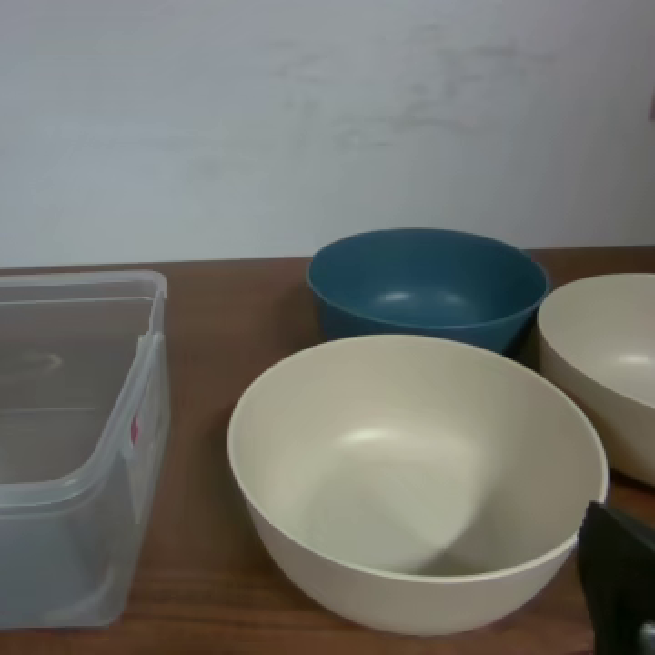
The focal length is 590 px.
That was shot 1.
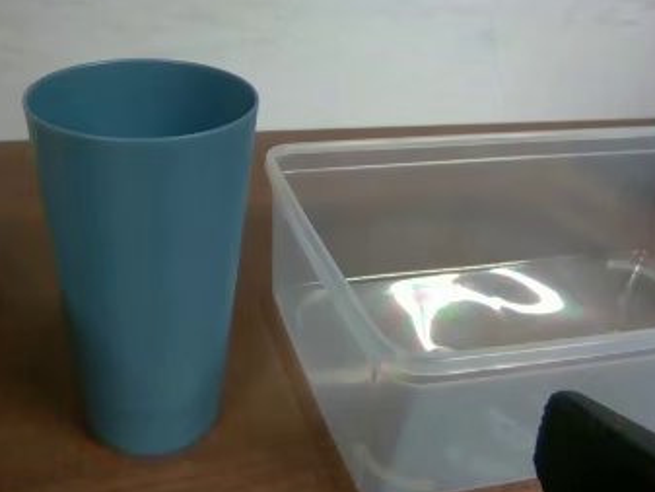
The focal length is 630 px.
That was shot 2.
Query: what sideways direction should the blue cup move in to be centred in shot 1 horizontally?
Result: left
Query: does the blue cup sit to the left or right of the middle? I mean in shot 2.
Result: left
